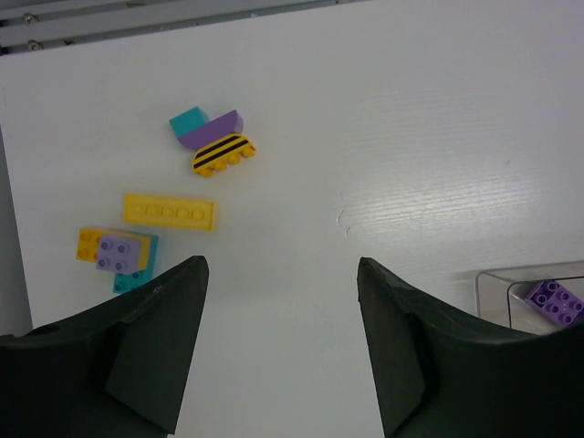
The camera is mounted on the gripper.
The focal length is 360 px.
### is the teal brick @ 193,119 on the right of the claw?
No

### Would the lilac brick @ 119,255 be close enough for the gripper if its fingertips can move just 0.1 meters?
No

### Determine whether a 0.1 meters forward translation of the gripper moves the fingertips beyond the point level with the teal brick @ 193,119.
No

